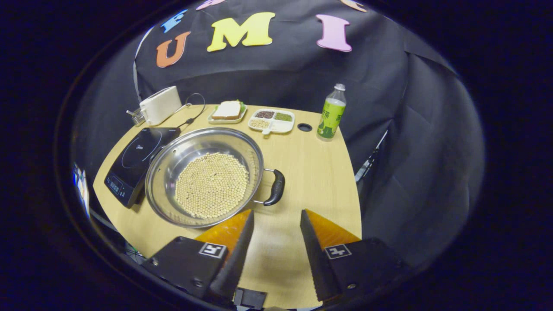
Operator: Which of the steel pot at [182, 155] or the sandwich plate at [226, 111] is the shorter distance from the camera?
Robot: steel pot
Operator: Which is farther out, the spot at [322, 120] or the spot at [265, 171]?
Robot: spot at [322, 120]
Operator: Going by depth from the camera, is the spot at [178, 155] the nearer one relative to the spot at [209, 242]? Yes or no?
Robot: no
